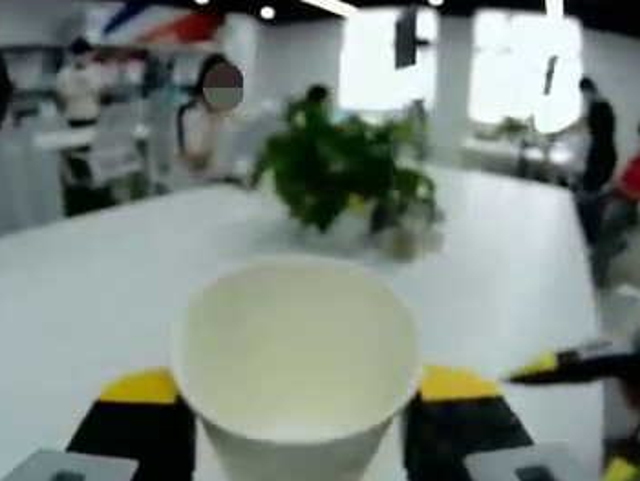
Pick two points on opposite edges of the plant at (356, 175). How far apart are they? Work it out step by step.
True span ≈ 39.2 cm
Edge pixels: (259, 156), (433, 190)
Span in pixels = √((433 - 259)² + (190 - 156)²) = 177 px
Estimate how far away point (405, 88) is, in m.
5.39
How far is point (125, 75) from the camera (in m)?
4.85
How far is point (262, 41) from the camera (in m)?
6.81
